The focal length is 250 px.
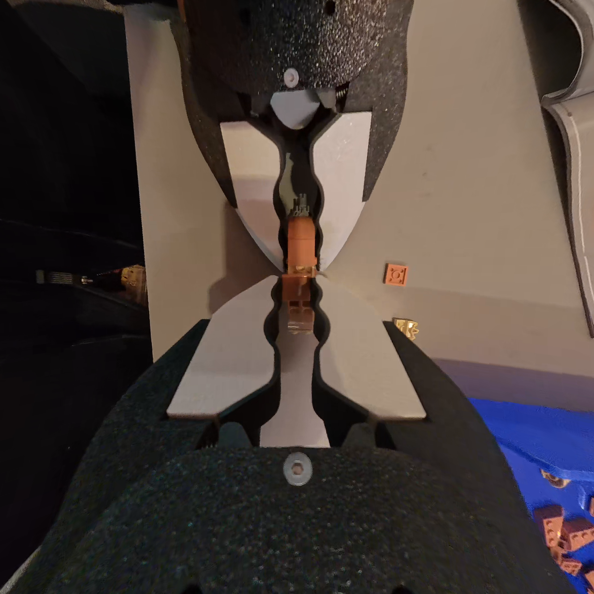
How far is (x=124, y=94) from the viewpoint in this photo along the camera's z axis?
28.2cm

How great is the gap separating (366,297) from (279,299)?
0.334ft

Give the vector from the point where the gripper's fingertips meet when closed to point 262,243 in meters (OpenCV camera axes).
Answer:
(-0.021, -0.024, 0.011)

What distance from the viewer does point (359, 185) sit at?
5.10 inches

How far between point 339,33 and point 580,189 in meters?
0.224

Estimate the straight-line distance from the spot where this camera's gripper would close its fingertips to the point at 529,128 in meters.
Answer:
0.222

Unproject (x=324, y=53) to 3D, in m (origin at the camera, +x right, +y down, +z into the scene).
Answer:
(0.010, -0.092, 0.094)

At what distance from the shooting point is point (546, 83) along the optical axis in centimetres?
19.0

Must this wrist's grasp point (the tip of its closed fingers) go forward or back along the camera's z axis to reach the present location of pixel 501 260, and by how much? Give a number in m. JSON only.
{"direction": "forward", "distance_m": 0.057}

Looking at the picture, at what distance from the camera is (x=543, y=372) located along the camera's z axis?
20.8 centimetres

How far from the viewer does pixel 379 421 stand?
62 millimetres

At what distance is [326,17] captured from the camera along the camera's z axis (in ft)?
0.288

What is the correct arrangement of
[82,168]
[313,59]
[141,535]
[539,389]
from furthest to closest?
[539,389], [82,168], [313,59], [141,535]

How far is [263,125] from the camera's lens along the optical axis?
12.0cm

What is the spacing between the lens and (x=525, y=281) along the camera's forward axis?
0.202m

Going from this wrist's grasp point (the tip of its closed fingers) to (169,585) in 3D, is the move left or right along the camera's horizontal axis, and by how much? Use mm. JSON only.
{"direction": "left", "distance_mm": 19}

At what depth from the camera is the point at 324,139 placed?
0.116 metres

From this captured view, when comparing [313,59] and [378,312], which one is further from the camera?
[378,312]

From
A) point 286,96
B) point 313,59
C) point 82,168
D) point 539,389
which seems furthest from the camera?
point 539,389

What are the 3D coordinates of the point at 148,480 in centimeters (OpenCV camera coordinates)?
(-2.8, 3.5, 4.7)

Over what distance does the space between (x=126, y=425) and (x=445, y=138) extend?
257 millimetres

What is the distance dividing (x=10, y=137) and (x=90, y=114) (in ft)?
0.243

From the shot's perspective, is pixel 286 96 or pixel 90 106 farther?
pixel 90 106

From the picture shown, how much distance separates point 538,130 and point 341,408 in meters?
0.268

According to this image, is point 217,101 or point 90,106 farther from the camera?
point 90,106

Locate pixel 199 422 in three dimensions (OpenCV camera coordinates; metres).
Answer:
(-0.024, 0.031, 0.062)

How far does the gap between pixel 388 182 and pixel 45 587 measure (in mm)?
235
